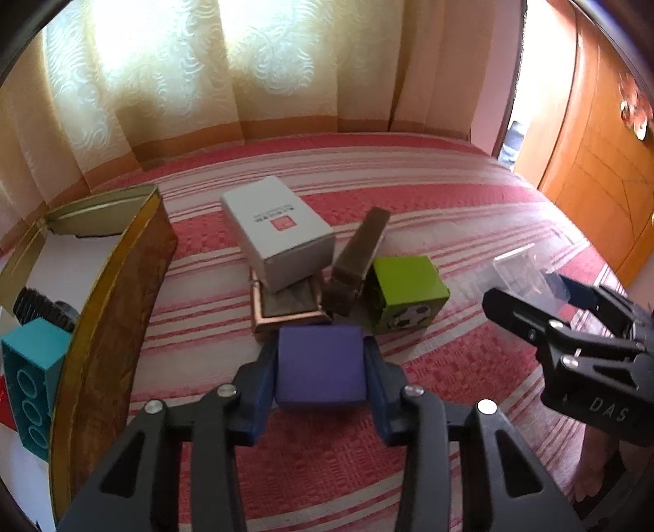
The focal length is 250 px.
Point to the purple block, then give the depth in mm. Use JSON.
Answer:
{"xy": [319, 373], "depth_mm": 101}

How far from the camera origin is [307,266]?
131 millimetres

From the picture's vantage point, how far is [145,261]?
130mm

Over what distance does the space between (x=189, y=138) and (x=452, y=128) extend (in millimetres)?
520

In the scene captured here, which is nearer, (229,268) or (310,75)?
(229,268)

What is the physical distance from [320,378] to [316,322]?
0.114 ft

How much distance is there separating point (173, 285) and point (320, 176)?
18.4cm

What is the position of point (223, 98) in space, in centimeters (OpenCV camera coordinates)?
(-12.6, -23.8, 24.8)

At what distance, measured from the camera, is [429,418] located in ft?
0.201

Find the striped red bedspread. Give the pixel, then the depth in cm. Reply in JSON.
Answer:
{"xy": [470, 229], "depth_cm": 21.4}

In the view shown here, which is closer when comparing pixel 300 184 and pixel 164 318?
pixel 164 318

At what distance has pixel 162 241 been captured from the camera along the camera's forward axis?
152mm

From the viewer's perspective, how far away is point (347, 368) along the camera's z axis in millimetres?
102

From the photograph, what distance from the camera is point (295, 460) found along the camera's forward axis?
3.64 inches

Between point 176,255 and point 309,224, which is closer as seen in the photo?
point 309,224

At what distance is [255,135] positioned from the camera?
320 millimetres

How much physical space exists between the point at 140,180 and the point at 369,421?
1.222ft

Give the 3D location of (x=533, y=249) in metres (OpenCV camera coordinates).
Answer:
(0.157, -0.022, 0.132)

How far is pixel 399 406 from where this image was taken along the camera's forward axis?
7.2cm
